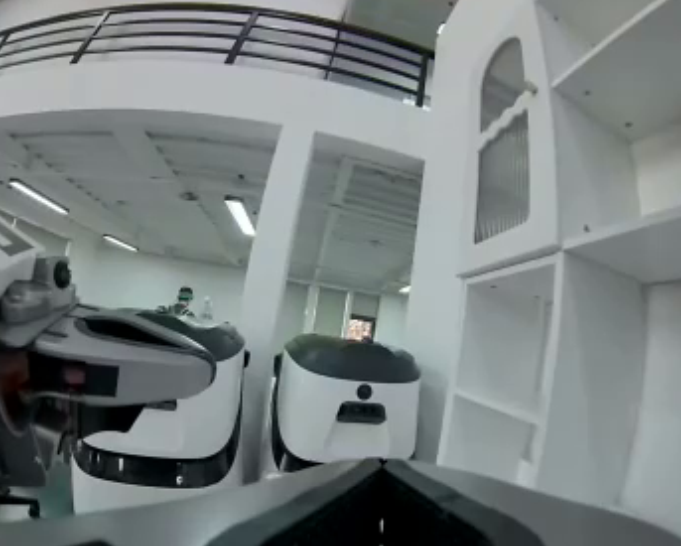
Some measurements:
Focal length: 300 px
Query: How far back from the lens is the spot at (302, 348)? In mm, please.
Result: Roughly 1055 mm from the viewpoint.
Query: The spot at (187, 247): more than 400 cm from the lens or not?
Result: yes
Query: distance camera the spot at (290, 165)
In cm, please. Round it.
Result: 190 cm or so.
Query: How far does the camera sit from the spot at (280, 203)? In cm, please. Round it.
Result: Around 184 cm.
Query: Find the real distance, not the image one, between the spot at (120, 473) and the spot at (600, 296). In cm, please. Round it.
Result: It comes to 125 cm.
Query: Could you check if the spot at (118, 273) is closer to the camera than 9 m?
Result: yes
